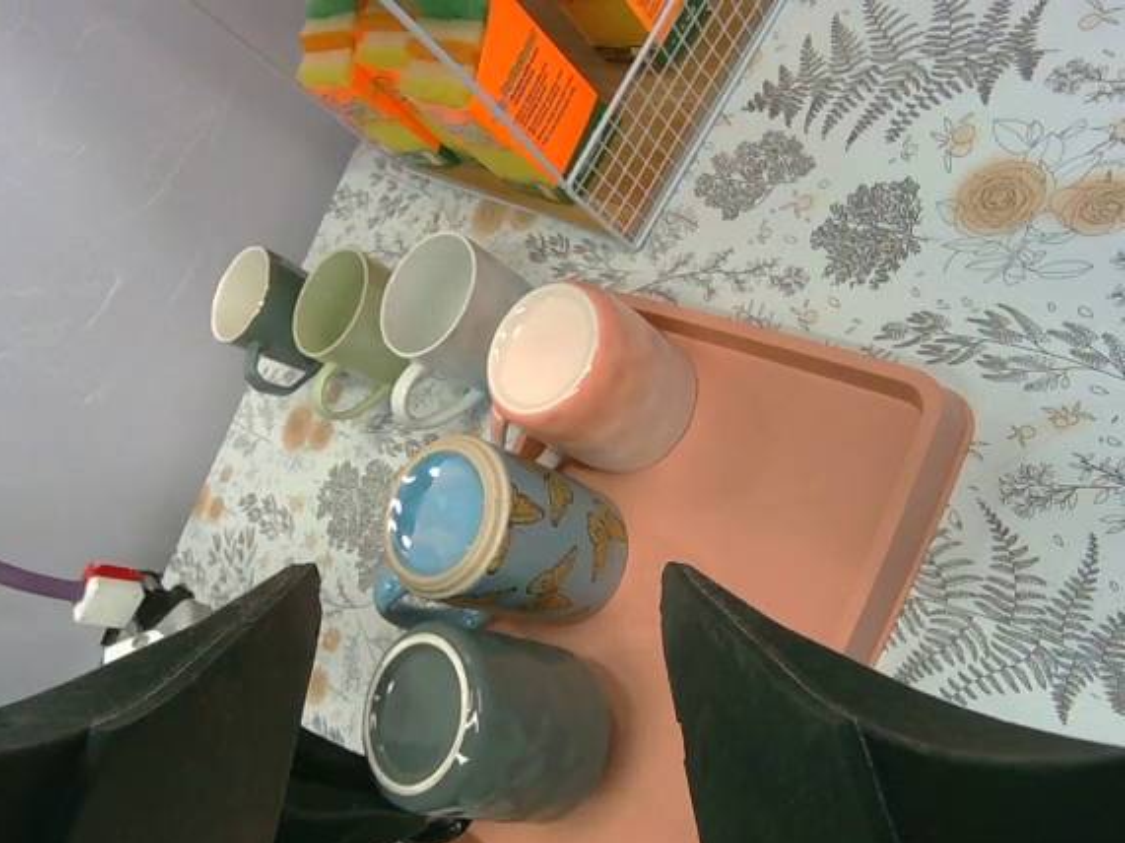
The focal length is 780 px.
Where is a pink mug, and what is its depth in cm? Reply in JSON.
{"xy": [584, 375], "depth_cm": 37.5}
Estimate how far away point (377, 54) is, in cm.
52.5
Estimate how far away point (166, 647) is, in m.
0.100
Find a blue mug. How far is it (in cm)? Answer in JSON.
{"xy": [491, 532], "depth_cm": 36.2}
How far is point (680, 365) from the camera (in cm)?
42.6
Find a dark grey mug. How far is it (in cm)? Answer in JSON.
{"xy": [261, 286], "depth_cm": 61.1}
